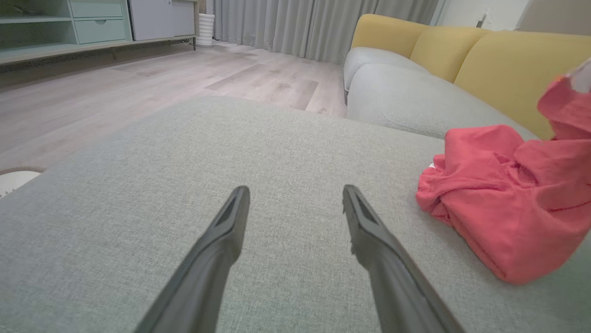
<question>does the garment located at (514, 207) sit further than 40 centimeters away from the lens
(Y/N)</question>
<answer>N</answer>
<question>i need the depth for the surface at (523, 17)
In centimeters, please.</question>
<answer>around 142.4 centimeters</answer>
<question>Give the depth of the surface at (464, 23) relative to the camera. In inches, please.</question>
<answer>around 85.5 inches</answer>
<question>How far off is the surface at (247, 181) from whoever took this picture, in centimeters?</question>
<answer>around 25.4 centimeters</answer>
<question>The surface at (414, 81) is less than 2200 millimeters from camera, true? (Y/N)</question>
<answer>Y</answer>
